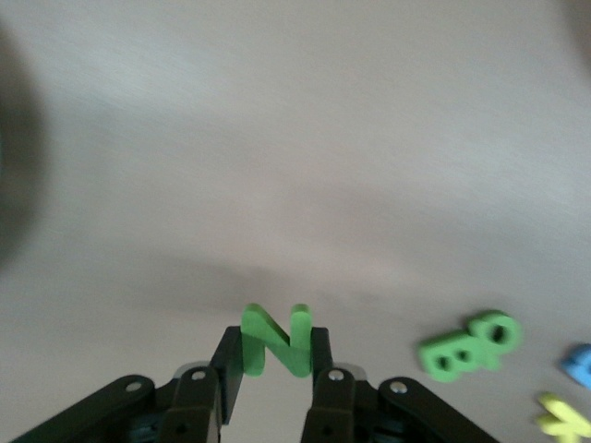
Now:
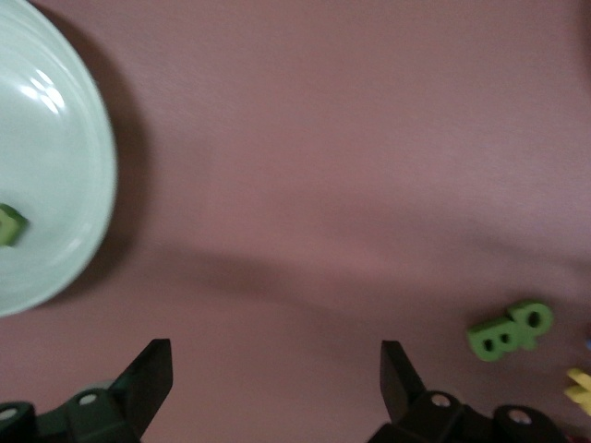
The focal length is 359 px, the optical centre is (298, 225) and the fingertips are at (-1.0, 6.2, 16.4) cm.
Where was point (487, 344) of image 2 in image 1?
[443, 362]
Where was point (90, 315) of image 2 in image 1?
out of view
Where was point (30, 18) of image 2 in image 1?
out of view
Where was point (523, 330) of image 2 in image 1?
[485, 347]
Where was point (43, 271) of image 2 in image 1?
out of view
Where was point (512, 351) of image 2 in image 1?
[471, 371]
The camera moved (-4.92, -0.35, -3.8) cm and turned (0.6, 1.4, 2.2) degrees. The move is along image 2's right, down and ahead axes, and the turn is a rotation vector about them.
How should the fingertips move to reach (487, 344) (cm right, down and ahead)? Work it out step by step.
Same point in image 1: (443, 362)
Lens distortion: small
With the camera's turn undone = (443, 362) rotated by (-0.6, -1.4, -2.2) degrees = (439, 359)
Disparity in x = 439 − 487 = -48 px
Pixels from centre = 439 − 298 = 141 px
Depth = (focal length × move right − pixels from centre × move ahead) ÷ disparity = (359 × (-4.92) − 141 × (-3.8)) ÷ (-48) = (-1766.28 − (-535.8)) ÷ (-48) = -1230.48 ÷ (-48) = 25.6 cm
Right of the camera ≈ 13.6 cm
Down from the camera ≈ 8.6 cm
Offset = (right, down, depth) − fingertips = (13.6, 8.6, 25.6) − (-1.0, 6.2, 16.4) = (14.6, 2.4, 9.2) cm
Is that point where the fingertips would close? no
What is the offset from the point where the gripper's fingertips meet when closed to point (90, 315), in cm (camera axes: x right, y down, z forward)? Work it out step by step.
Same point in image 1: out of view, so can't triangulate
Estimated depth ≈ 24.8 cm
Right of the camera ≈ -14.6 cm
Down from the camera ≈ 6.3 cm
Offset = (right, down, depth) − fingertips = (-14.6, 6.3, 24.8) − (-1.0, 6.2, 16.4) = (-13.6, 0.1, 8.4) cm
Is that point where the fingertips would close? no
